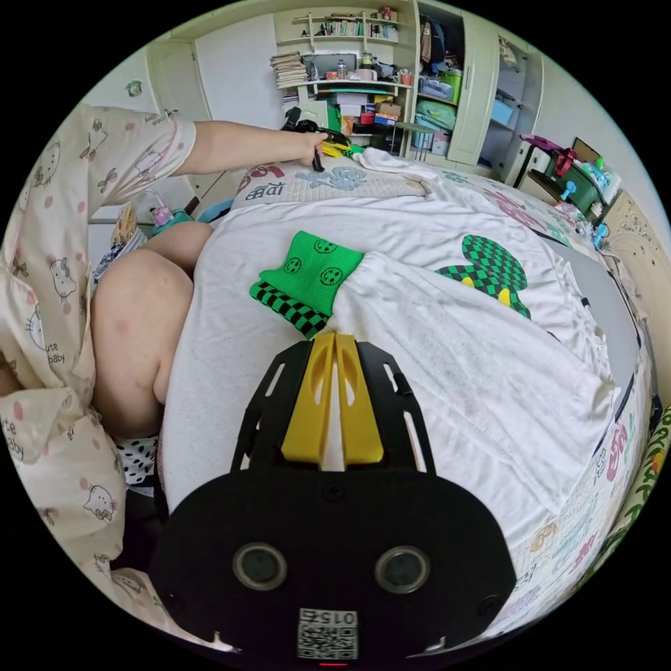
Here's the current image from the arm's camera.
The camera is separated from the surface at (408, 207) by 40.1 cm.
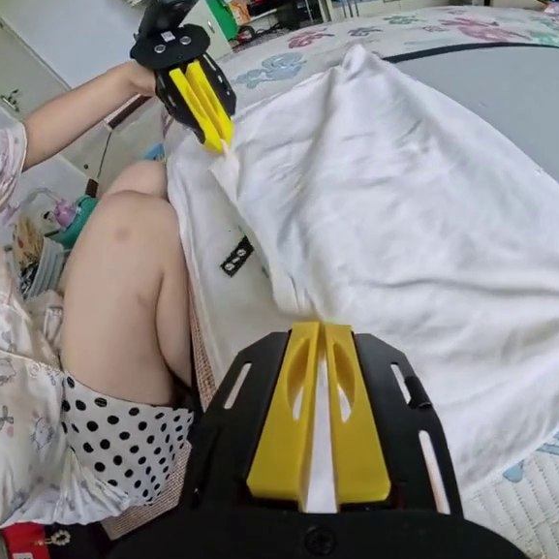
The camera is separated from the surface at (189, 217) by 51.0 cm.
